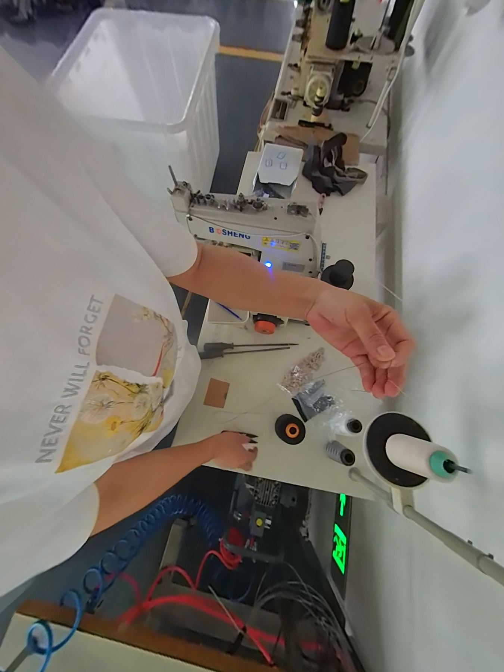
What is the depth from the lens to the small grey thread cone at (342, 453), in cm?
52.8
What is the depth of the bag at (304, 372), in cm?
63.5
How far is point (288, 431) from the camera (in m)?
0.520
